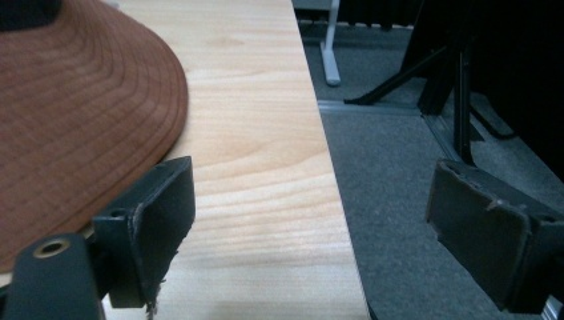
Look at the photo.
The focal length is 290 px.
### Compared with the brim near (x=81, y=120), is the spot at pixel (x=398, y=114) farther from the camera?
yep

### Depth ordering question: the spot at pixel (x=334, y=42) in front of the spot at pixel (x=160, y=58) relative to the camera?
nope

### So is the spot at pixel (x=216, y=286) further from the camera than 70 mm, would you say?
yep

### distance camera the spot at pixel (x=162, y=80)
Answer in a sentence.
From the viewpoint of this photo, the spot at pixel (x=162, y=80) is 225 mm away.

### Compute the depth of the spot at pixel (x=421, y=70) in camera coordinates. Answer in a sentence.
The spot at pixel (x=421, y=70) lies at roughly 1174 mm from the camera.

